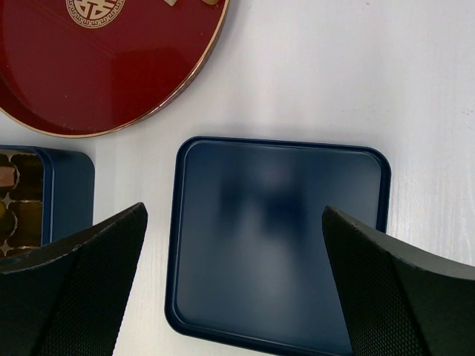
Picture this frame reflected across its horizontal center line. On which side of the gold emblem, right or left, does the blue lid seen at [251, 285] land?
Right.
Rotate this picture by 180°. Which side is the gold emblem on relative to the blue lid, right or left?
Right.
If each object's y is its pixel distance from the top edge of the image, which is farther from zero, the blue lid or the gold emblem?
The blue lid.
